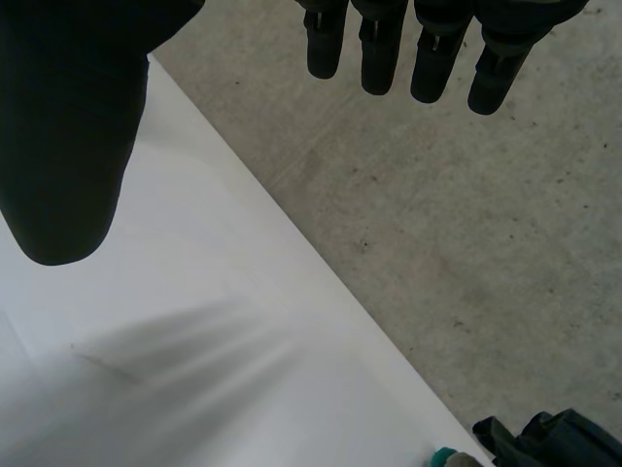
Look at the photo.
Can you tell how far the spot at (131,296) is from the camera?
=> 273 mm
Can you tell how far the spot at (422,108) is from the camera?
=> 652 mm
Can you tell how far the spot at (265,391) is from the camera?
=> 308 mm
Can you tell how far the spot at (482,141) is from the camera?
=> 618 mm
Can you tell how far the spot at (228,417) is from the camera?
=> 260 mm
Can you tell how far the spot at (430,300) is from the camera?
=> 645 mm
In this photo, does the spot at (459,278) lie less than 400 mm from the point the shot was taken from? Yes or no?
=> No
